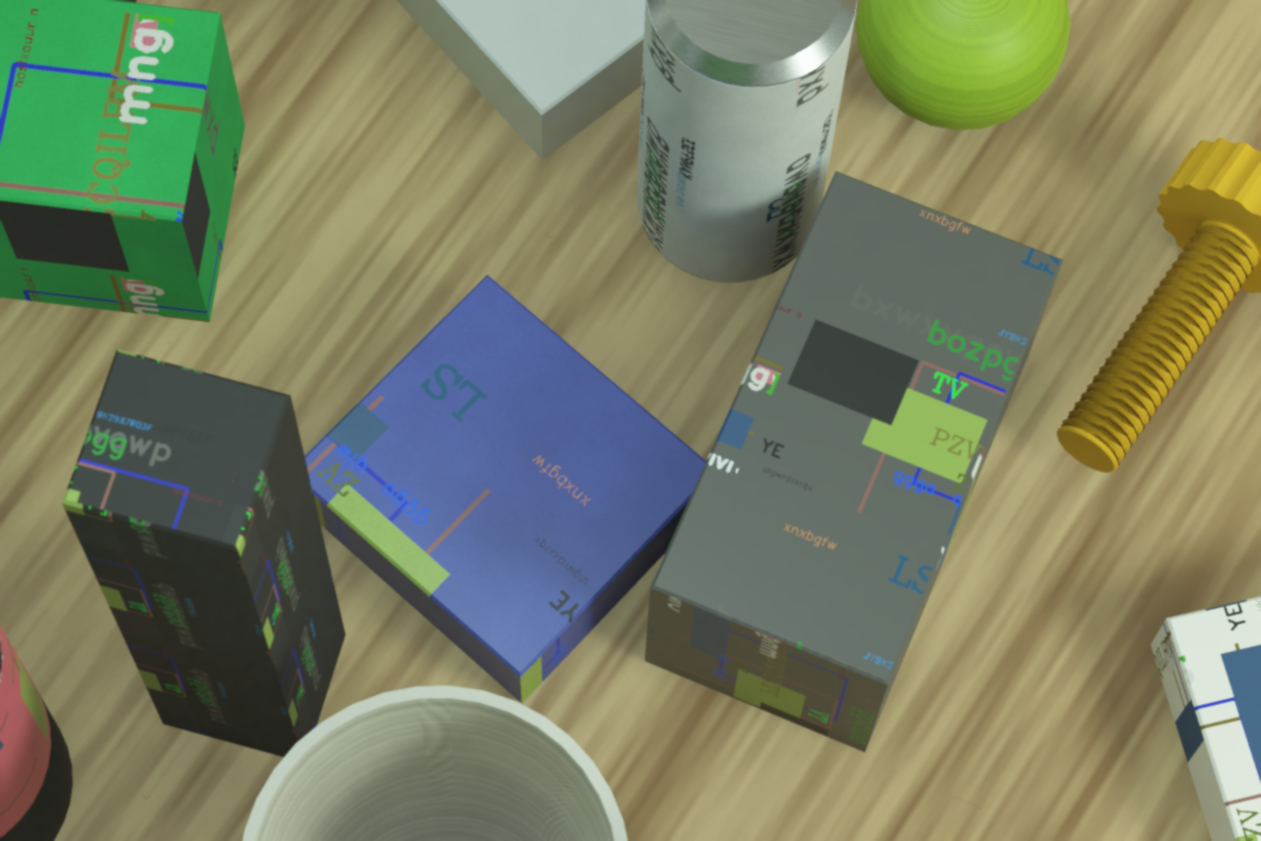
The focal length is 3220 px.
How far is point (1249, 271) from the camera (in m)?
0.90
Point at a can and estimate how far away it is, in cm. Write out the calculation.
Position in the image: (738, 128)
Opposite edges: (639, 134), (832, 143)
Size in pixels = √((832 − 639)² + (143 − 134)²) = 193 px
Real size ≈ 5.2 cm
Depth = focal length × real size / size in pixels = 3220 × 5.2 / 193 = 86.8 cm
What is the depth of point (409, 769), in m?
0.80
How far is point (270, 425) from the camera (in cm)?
70.6
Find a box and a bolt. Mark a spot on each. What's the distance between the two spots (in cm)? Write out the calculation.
Box: at (847, 460), depth ≈ 83.0 cm
Bolt: at (1181, 302), depth ≈ 88.7 cm
Difference in the image plane ≈ 10.5 cm
Depth difference = 88.7 − 83.0 = 5.7 cm
Distance = √(difference in the image plane² + depth difference²) = √(10.5² + 5.7²) = 11.9 cm
